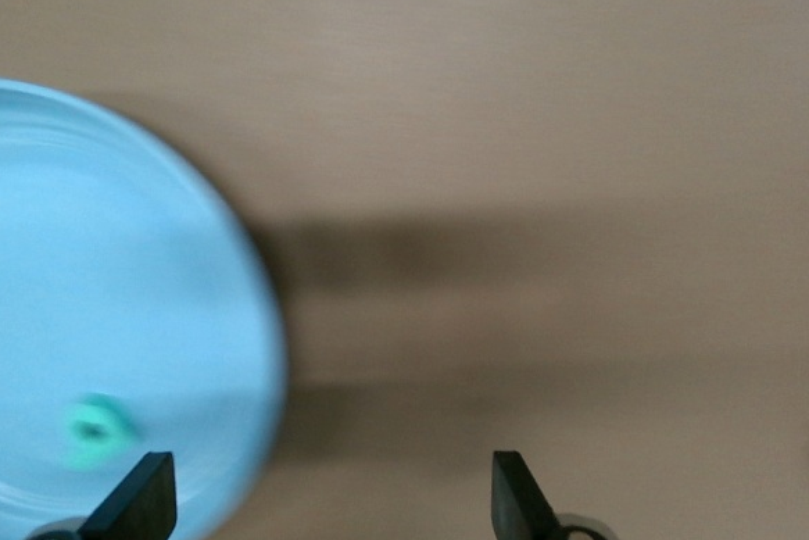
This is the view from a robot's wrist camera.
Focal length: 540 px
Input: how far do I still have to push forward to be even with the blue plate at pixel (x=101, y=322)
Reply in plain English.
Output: Only counting the approach direction, the blue plate at pixel (x=101, y=322) is forward of the fingertip plane by 0.054 m.
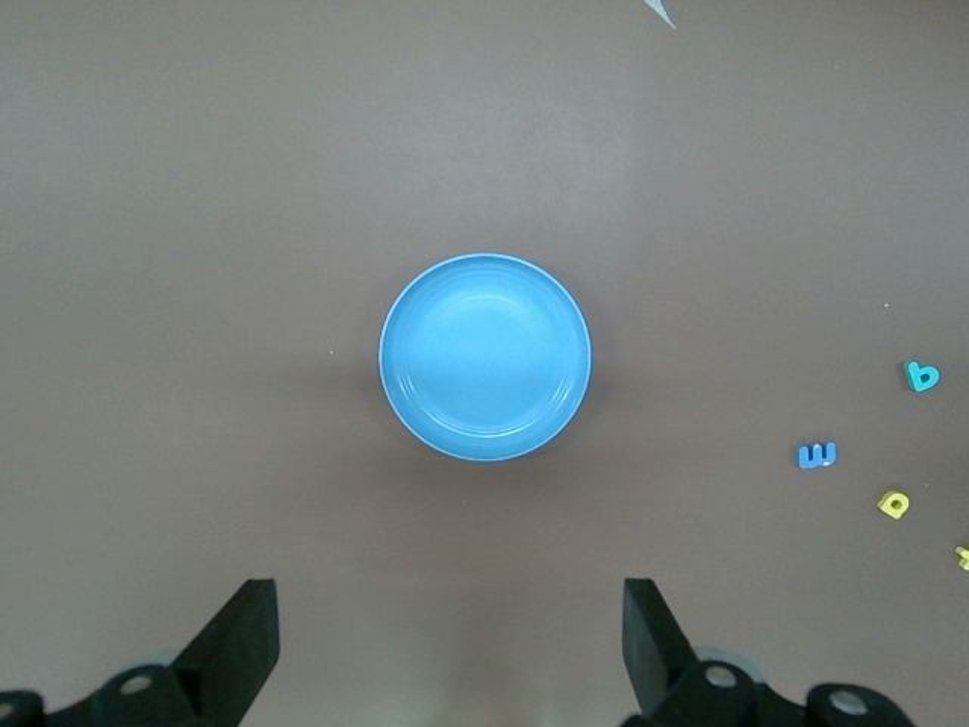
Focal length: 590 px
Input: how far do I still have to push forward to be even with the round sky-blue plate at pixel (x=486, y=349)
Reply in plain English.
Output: Only counting the approach direction, the round sky-blue plate at pixel (x=486, y=349) is forward of the fingertip plane by 0.409 m.
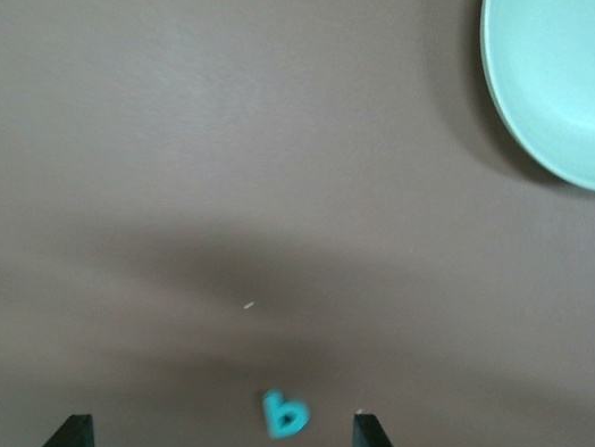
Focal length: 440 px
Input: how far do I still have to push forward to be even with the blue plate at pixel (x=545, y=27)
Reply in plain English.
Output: Only counting the approach direction, the blue plate at pixel (x=545, y=27) is forward of the fingertip plane by 0.117 m.
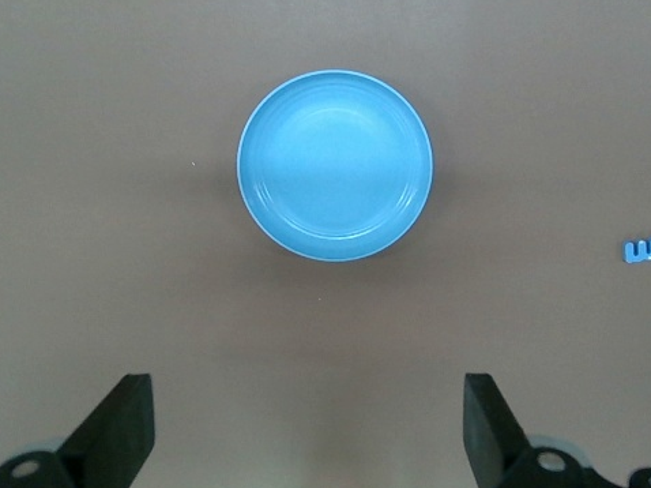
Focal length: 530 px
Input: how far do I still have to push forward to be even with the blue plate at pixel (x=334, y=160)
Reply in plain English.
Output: Only counting the approach direction, the blue plate at pixel (x=334, y=160) is forward of the fingertip plane by 0.395 m.
